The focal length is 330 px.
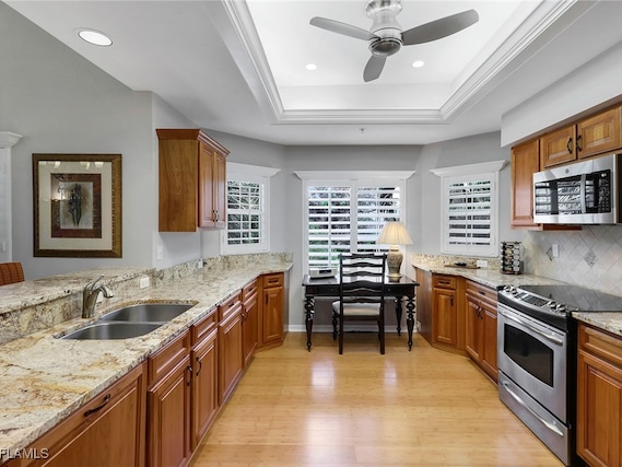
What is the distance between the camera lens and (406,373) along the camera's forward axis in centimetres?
324

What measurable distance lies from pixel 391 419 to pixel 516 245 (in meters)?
2.15

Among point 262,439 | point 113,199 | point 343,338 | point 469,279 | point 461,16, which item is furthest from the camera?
point 343,338

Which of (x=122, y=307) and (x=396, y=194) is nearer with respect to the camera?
(x=122, y=307)

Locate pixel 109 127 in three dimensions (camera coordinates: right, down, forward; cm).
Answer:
(-166, -88, 280)

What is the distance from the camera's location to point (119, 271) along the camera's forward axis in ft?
8.31

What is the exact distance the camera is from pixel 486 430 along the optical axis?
2336 millimetres

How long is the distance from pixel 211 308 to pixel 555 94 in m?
3.04

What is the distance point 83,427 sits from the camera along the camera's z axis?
1.09m

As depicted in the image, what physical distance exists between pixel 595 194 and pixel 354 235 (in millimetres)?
2803

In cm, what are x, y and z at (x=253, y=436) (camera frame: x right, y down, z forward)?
(-40, 141, 231)

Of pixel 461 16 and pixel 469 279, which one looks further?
pixel 469 279

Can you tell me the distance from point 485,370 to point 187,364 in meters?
2.73

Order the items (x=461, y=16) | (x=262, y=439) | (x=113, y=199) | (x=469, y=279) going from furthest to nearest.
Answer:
(x=469, y=279) > (x=113, y=199) > (x=262, y=439) > (x=461, y=16)

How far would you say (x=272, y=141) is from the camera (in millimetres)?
4469

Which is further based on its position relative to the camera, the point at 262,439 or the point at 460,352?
the point at 460,352

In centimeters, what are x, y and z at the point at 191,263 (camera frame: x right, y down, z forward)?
(-126, 31, 356)

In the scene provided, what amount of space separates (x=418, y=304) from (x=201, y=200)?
3.12 meters

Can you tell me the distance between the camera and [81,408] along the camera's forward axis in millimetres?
1068

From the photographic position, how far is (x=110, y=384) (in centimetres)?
121

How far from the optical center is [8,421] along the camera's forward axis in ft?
2.97

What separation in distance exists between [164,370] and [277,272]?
2330mm

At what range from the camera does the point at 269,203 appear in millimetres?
4557
